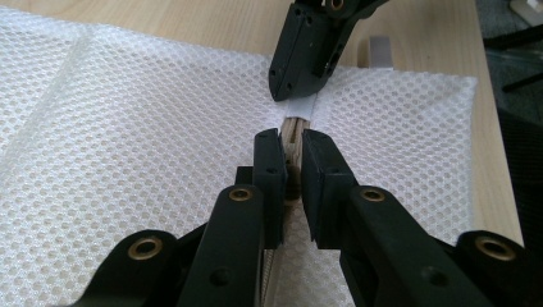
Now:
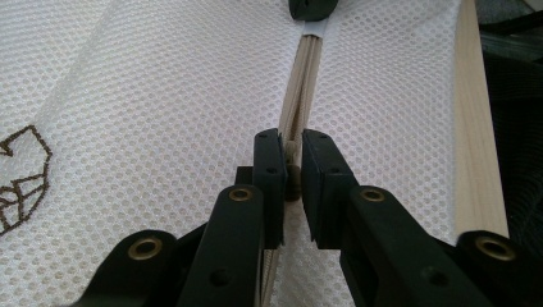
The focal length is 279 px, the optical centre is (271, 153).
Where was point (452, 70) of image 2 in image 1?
[468, 161]
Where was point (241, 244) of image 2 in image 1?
on the gripper
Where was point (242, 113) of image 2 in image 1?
hidden
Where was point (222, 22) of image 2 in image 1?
[189, 102]
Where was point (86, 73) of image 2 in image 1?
[15, 180]
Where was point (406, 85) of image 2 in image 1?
[413, 183]
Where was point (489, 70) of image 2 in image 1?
[508, 147]
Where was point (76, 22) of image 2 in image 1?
[10, 108]
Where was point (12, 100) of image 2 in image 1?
out of view
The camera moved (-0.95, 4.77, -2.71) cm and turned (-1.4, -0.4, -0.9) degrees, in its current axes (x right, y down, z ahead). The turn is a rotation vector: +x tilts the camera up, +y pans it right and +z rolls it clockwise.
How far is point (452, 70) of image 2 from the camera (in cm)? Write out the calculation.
Same point in image 1: (468, 161)
Lens distortion: small
Corrected for the turn = (468, 161) rotated by (1.4, 0.4, 0.9) degrees = (471, 157)
Parallax in y = 157 - 70 = 87 px
Pixels from centre = 157 - 153 = 4 px
Depth = (focal length * move down - pixels from centre * move ahead) / parallax = (279 * 4.77 - 4 * (-2.71)) / 87 = (1330.83 - (-10.84)) / 87 = 1341.67 / 87 = 15.4 cm
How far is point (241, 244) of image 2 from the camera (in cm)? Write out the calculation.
Same point in image 1: it moves with the camera, so can't triangulate
Estimated depth: about 5.7 cm
